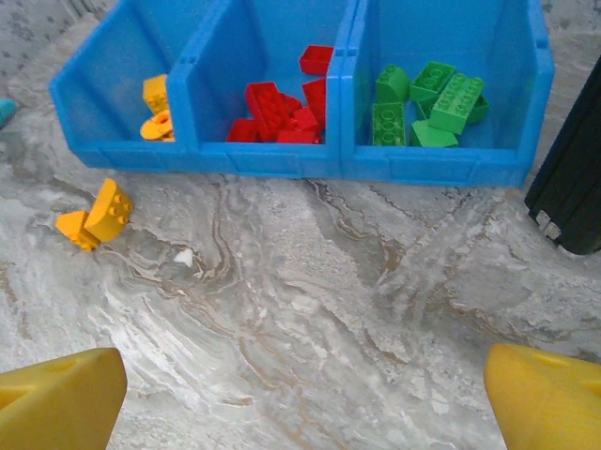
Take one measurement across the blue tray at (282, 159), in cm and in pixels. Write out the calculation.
True span: about 45.4 cm
Opposite edges: (51, 93), (548, 93)
Span in pixels = 548 - 51 = 497 px
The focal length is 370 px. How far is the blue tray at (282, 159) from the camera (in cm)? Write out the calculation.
Distance = focal length * true span / span in pixels = 370 * 45.4 / 497 = 33.8 cm
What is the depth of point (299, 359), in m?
0.291
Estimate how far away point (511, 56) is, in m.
0.330
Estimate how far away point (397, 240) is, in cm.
33.1
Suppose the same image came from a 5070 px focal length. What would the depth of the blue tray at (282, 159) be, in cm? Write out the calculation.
Distance = focal length * true span / span in pixels = 5070 * 45.4 / 497 = 463.1 cm
